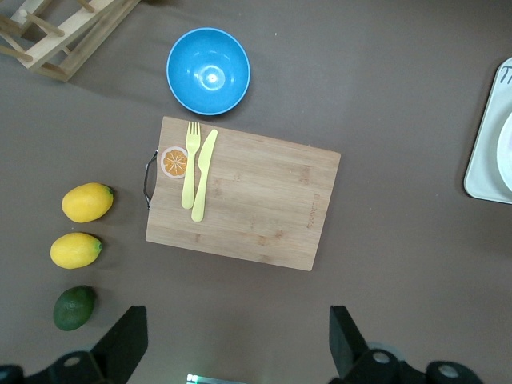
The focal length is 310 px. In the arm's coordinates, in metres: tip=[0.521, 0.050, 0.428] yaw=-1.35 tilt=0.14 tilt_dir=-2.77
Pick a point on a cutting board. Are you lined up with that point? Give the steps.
Cutting board: at (269, 190)
Going straight down, the gripper lands at: (247, 178)
Offset right in the picture ~ 0.039 m
Offset up in the picture ~ -0.024 m
Picture right, in the arm's axes = (cos(yaw), sin(yaw)) = (cos(-1.35), sin(-1.35)) = (0.219, -0.976)
Picture up, in the arm's axes = (-sin(yaw), cos(yaw)) = (0.976, 0.219)
Move = offset right * picture right + offset up * picture up = 0.039 * (0.219, -0.976) + (-0.024) * (0.976, 0.219) = (-0.015, -0.043) m
Target = tip + move = (0.521, 0.050) + (-0.015, -0.043) = (0.506, 0.007) m
Distance to move = sqrt((-0.015)**2 + (-0.043)**2) = 0.046 m
Lined up (within 0.02 m)? 0.046 >= 0.02, so no
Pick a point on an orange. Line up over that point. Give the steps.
Orange: at (173, 160)
Going straight down, the gripper lands at: (247, 178)
Offset right in the picture ~ -0.133 m
Offset up in the picture ~ 0.036 m
Picture right, in the arm's axes = (cos(yaw), sin(yaw)) = (cos(-1.35), sin(-1.35)) = (0.219, -0.976)
Picture up, in the arm's axes = (-sin(yaw), cos(yaw)) = (0.976, 0.219)
Move = offset right * picture right + offset up * picture up = -0.133 * (0.219, -0.976) + 0.036 * (0.976, 0.219) = (0.006, 0.138) m
Target = tip + move = (0.521, 0.050) + (0.006, 0.138) = (0.527, 0.188) m
Distance to move = sqrt(0.006**2 + 0.138**2) = 0.138 m
Lined up before moving (within 0.02 m)? 0.138 >= 0.02, so no
